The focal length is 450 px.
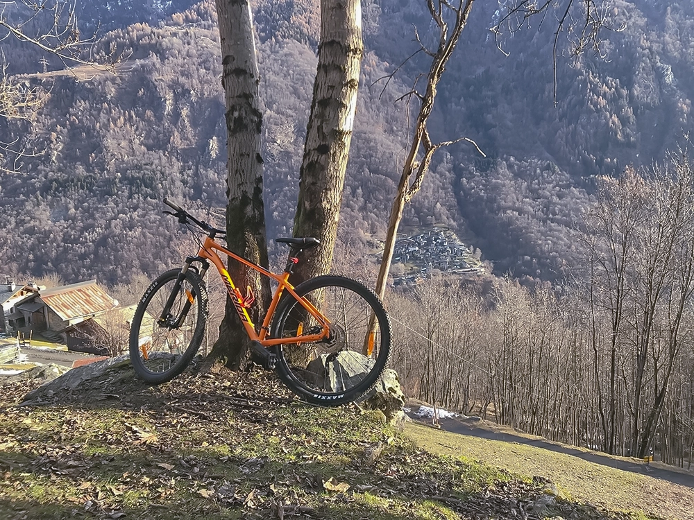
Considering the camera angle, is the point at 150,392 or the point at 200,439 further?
the point at 150,392

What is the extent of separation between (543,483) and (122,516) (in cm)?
277

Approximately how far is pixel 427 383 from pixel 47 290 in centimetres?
2905

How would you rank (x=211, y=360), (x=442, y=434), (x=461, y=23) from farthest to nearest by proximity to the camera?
(x=461, y=23), (x=442, y=434), (x=211, y=360)

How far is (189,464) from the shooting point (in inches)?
100

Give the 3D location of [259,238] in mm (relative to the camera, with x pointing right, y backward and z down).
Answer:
(-806, -4184, -196)

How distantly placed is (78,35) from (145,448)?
6099mm

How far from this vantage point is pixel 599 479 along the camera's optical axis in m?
6.62

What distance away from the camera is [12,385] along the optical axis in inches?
188

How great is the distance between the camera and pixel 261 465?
264 cm

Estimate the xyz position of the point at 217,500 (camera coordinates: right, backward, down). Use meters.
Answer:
(-0.64, -2.22, 1.18)

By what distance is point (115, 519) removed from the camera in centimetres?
200

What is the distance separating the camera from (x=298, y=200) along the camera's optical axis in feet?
13.5

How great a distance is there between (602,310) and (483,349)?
955 centimetres

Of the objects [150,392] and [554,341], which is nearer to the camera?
[150,392]

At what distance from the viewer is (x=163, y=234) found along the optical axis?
7244cm

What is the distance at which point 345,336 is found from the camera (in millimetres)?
3654

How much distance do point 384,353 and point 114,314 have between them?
105ft

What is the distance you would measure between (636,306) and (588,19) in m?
15.3

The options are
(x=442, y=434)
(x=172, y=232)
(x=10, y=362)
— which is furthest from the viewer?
(x=172, y=232)

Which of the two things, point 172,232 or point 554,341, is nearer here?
point 554,341

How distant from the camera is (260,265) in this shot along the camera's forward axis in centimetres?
421

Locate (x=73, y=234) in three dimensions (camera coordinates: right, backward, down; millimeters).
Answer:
(-46556, -77062, -4437)
